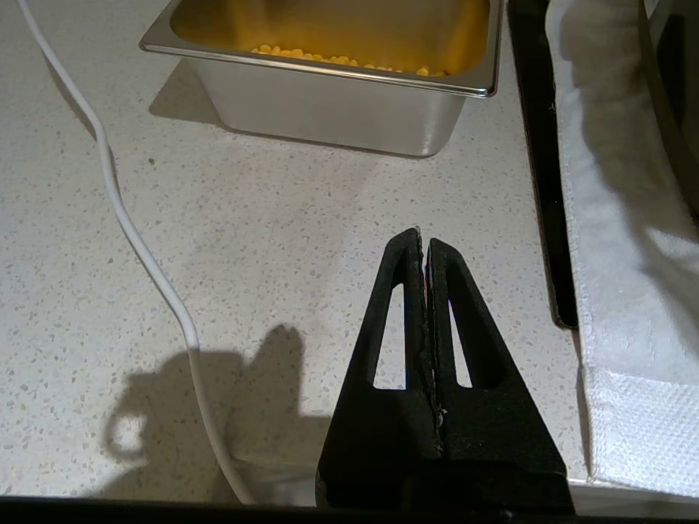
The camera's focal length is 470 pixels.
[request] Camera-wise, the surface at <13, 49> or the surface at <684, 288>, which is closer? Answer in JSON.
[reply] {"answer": "surface at <684, 288>"}
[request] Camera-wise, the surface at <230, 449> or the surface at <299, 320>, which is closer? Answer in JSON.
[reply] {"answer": "surface at <230, 449>"}
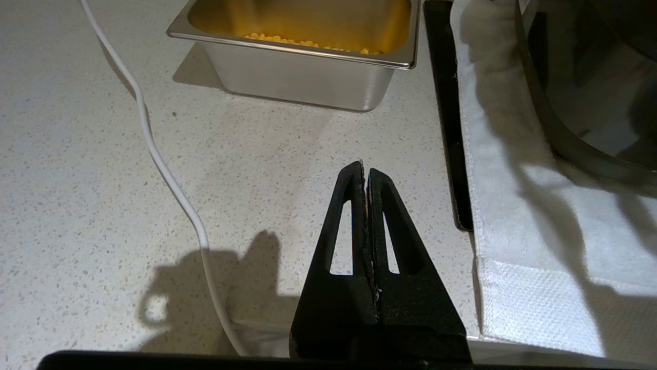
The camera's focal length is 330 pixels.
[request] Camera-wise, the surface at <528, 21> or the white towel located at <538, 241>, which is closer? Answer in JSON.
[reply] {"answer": "white towel located at <538, 241>"}
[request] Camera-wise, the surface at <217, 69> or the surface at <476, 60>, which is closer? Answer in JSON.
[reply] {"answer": "surface at <217, 69>"}
